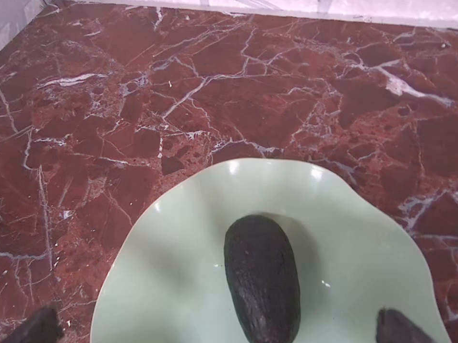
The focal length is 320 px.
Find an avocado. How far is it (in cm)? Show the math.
Location: (263, 287)
Endpoints: (230, 293), (298, 277)
Apparent span = √((298 - 230)² + (293 - 277)²) = 70 px
Physical span ≈ 4.9 cm
Depth = focal length × physical span / apparent span = 320 × 4.9 / 70 = 22.4 cm
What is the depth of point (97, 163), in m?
0.401
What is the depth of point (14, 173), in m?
0.424
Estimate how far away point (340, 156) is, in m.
0.330
